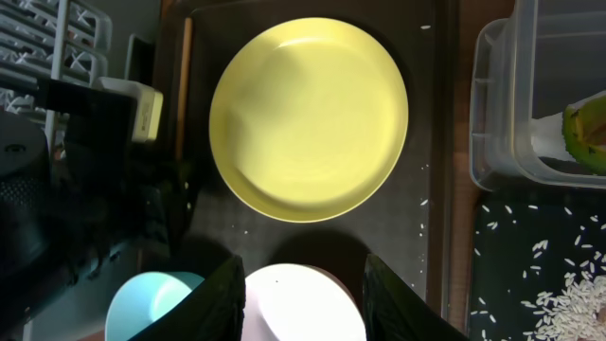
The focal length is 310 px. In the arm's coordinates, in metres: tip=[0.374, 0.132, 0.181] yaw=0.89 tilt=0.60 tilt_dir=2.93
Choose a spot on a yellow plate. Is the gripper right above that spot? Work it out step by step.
Yellow plate: at (310, 107)
Where the gripper would land: (362, 229)
Offset right in the image ~ -0.047 m
Offset up in the image ~ 0.112 m
Image right, in the arm's axes = (cos(yaw), sin(yaw)) = (cos(0.89), sin(0.89)) = (0.629, 0.777)
Image up, in the arm's axes = (-sin(yaw), cos(yaw)) = (-0.777, 0.629)
Move = offset right * image right + offset up * image up = -0.047 * (0.629, 0.777) + 0.112 * (-0.777, 0.629) = (-0.117, 0.034) m
Goal = tip + move = (0.374, 0.132) + (-0.117, 0.034) = (0.257, 0.166) m
Length of the move = sqrt((-0.117)**2 + 0.034**2) = 0.122 m
Lined up (within 0.02 m)? 0.122 >= 0.02, so no
